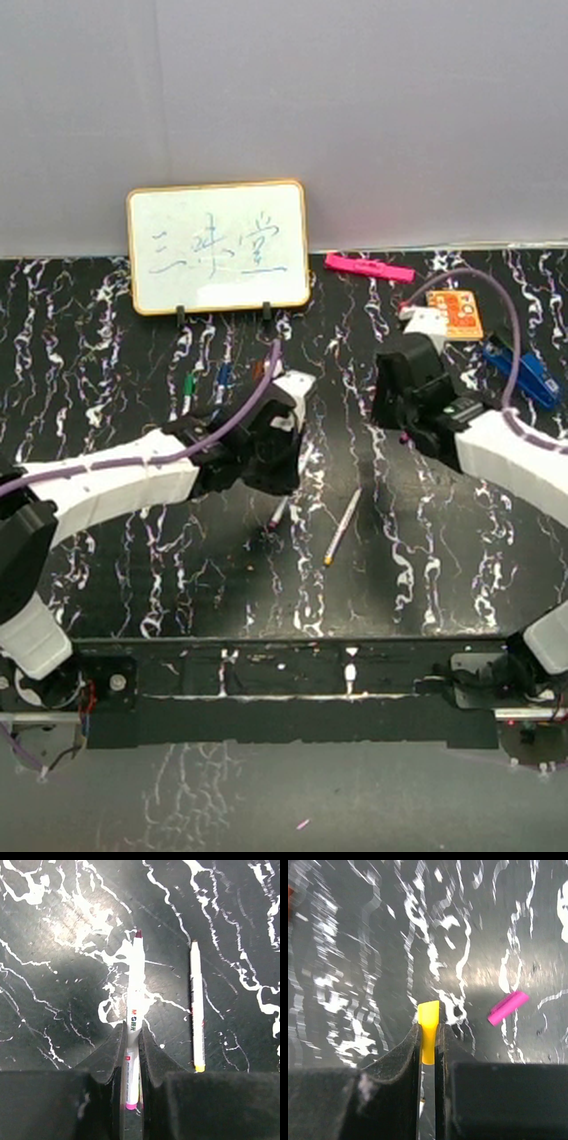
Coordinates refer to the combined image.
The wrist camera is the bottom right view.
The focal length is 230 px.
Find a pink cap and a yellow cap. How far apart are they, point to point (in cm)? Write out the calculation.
Pink cap: at (508, 1007), depth ~ 21.4 cm
Yellow cap: at (428, 1014), depth ~ 14.1 cm
Offset in the image plane ~ 6.9 cm
Depth offset = 21.4 - 14.1 = 7.3 cm
Straight-line distance = sqrt(offset in the image plane**2 + depth offset**2) = sqrt(6.9**2 + 7.3**2) = 10.0 cm
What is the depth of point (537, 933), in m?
0.217
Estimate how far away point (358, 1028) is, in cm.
24.7
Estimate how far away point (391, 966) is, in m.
0.239
